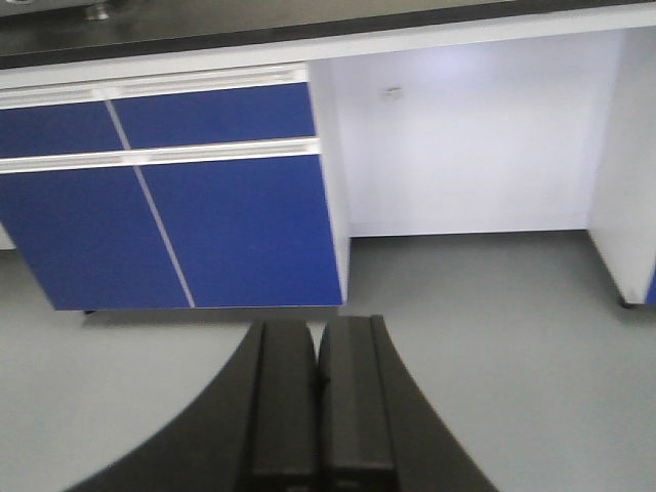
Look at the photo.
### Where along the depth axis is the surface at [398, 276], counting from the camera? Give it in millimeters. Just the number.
1361

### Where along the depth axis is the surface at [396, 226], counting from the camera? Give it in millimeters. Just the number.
1454

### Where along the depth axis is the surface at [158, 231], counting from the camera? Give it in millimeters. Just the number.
1123

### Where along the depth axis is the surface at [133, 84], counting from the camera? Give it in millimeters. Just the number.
923

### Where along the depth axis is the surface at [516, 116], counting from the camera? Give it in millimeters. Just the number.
1218

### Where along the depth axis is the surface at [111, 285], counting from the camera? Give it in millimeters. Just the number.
1236

